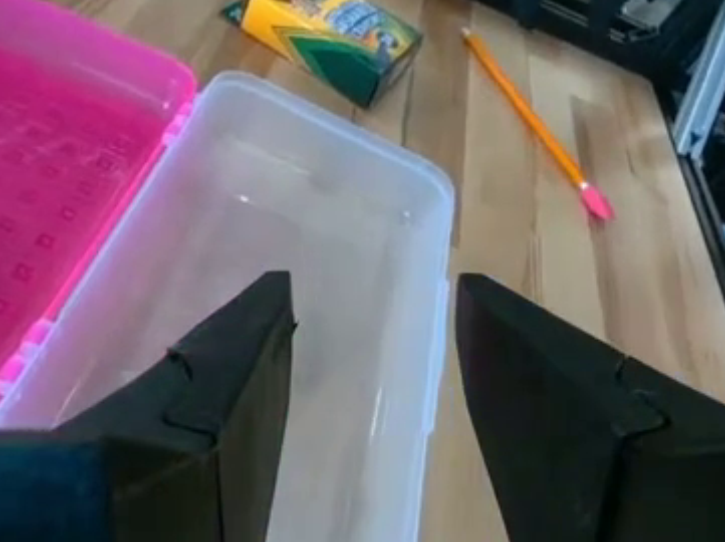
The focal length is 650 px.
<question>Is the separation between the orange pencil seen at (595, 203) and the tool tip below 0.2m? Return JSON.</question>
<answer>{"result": false}</answer>
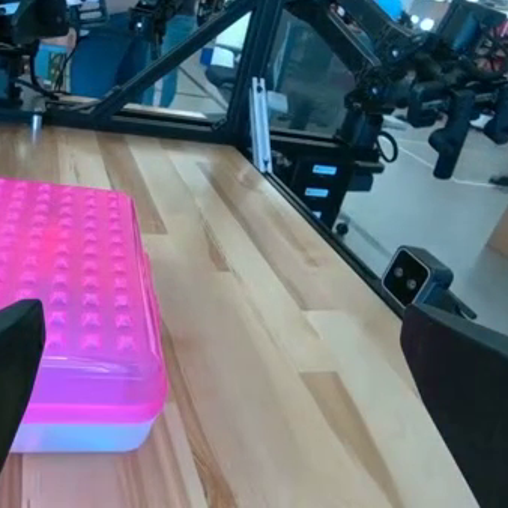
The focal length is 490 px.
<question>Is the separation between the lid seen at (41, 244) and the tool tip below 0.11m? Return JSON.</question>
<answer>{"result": false}</answer>
